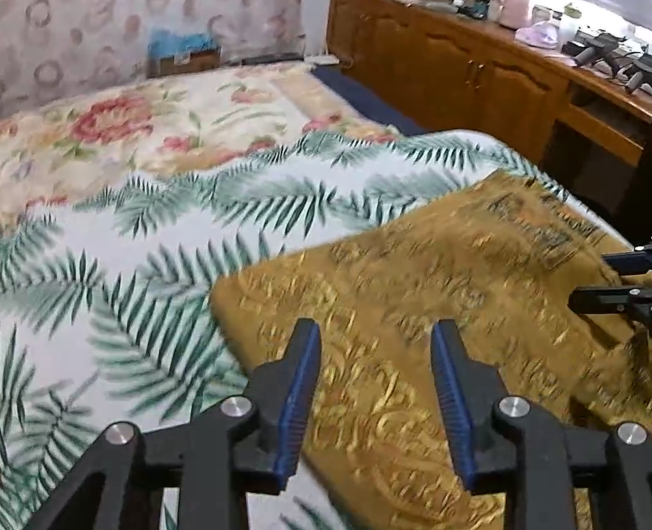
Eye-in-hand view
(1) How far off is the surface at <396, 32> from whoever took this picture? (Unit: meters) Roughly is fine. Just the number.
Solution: 1.61
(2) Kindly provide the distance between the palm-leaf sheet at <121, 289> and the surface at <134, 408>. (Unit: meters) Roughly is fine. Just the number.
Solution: 0.09
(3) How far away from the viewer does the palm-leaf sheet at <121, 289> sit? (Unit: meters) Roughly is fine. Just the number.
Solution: 0.27
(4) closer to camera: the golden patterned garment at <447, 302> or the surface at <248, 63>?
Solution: golden patterned garment at <447, 302>
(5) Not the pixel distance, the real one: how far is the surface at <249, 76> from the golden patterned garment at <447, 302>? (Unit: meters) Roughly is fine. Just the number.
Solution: 1.29
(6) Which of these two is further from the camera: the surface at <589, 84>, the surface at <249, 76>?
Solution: surface at <249, 76>
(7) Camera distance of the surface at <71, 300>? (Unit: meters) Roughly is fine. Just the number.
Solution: 0.25
